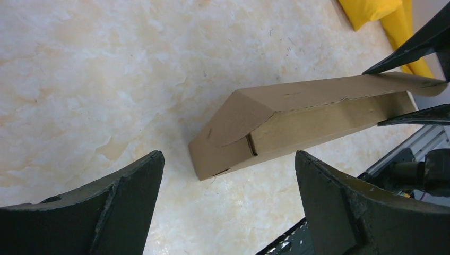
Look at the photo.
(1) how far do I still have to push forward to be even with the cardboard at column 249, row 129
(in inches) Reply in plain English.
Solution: About 1.1 inches along the axis.
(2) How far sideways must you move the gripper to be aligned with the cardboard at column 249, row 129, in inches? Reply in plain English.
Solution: 0.6 inches right, roughly.
